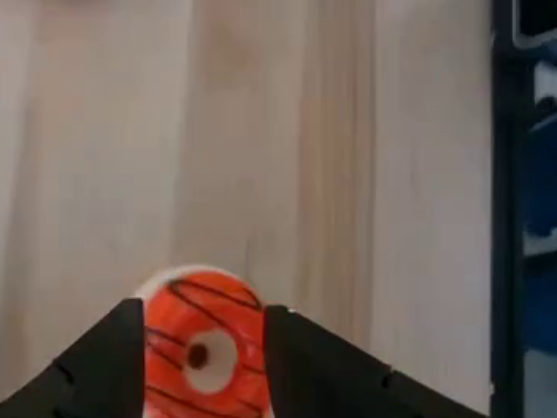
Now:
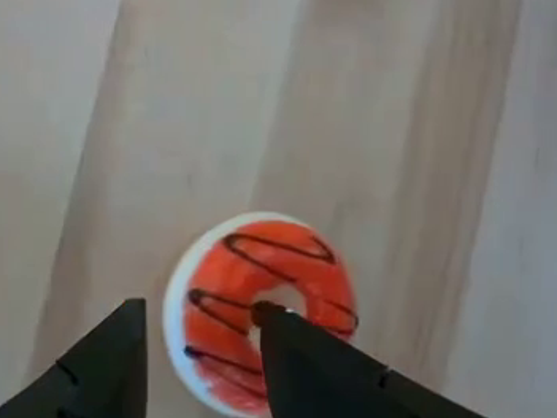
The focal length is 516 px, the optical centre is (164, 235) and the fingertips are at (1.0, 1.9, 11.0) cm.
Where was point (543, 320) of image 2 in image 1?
[444, 315]
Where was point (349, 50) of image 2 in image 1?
[234, 110]
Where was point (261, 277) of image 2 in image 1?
[198, 319]
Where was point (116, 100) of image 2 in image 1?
[31, 187]
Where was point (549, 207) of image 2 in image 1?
[430, 211]
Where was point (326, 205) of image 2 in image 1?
[236, 250]
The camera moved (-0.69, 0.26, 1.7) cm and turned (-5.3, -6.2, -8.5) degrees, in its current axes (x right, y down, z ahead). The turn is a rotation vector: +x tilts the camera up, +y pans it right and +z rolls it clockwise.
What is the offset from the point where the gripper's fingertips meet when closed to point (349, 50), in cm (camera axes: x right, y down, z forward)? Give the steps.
Same point in image 1: (234, 110)
Lens distortion: small
Corrected for the turn = (234, 110) rotated by (5.3, 6.2, 8.5) degrees = (317, 71)
Parallax in x = 317 - 349 = -32 px
Pixels from centre = 317 - 164 = 153 px
Depth = (focal length * move right - pixels from centre * move ahead) / parallax = (516 * (-0.69) - 153 * 1.7) / (-32) = (-356.04 - 260.1) / (-32) = -616.14 / (-32) = 19.3 cm
Right of the camera = (x - centre x) * depth / focal length = (349 - 164) * 19.3 / 516 = 6.9 cm
Down from the camera = (y - centre y) * depth / focal length = (50 - 235) * 19.3 / 516 = -6.9 cm
From the fingertips = (right, down, depth) - fingertips = (6.9, -6.9, 19.3) - (1.0, 1.9, 11.0) = (5.9, -8.8, 8.3) cm
Between the fingers? no
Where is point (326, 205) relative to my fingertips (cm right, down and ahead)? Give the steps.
Same point in image 1: (236, 250)
Lens distortion: small
Corrected for the turn = (236, 250) rotated by (5.3, 6.2, 8.5) degrees = (294, 217)
Parallax in x = 294 - 326 = -32 px
Pixels from centre = 294 - 164 = 130 px
Depth = (focal length * move right - pixels from centre * move ahead) / parallax = (516 * (-0.69) - 130 * 1.7) / (-32) = (-356.04 - 221) / (-32) = -577.04 / (-32) = 18.0 cm
Right of the camera = (x - centre x) * depth / focal length = (326 - 164) * 18.0 / 516 = 5.7 cm
Down from the camera = (y - centre y) * depth / focal length = (205 - 235) * 18.0 / 516 = -1.0 cm
From the fingertips = (right, down, depth) - fingertips = (5.7, -1.0, 18.0) - (1.0, 1.9, 11.0) = (4.7, -2.9, 7.0) cm
Between the fingers? no
